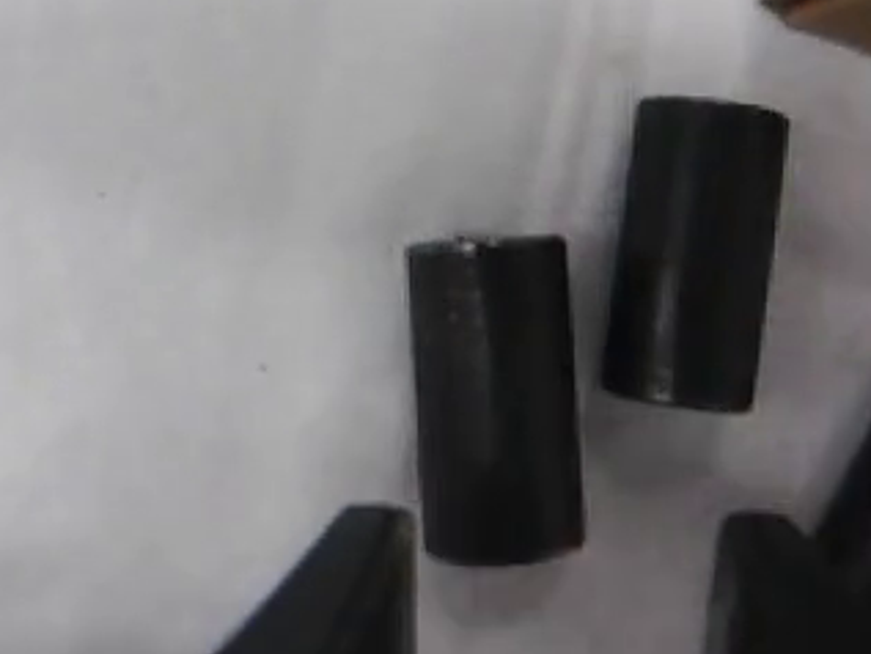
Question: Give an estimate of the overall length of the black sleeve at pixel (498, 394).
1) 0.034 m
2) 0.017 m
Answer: 1

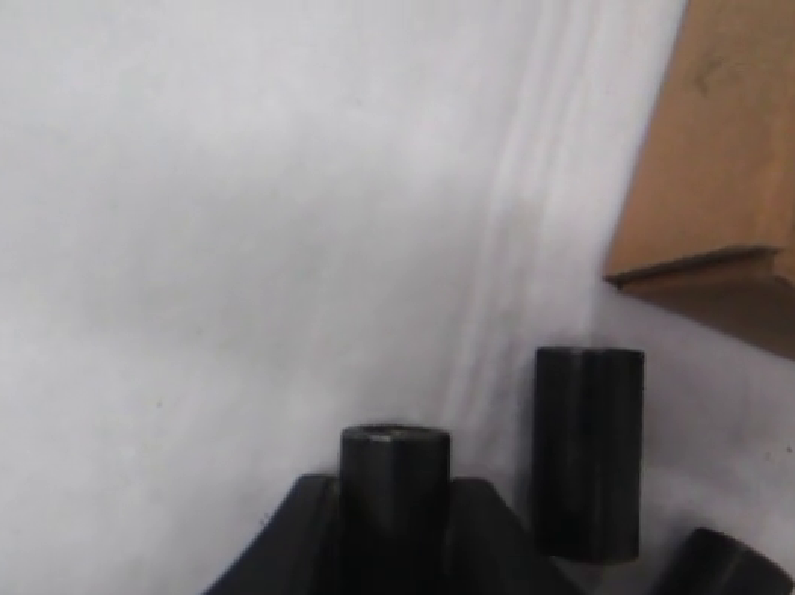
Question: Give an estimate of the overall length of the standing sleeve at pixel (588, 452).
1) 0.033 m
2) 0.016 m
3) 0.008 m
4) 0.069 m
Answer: 1

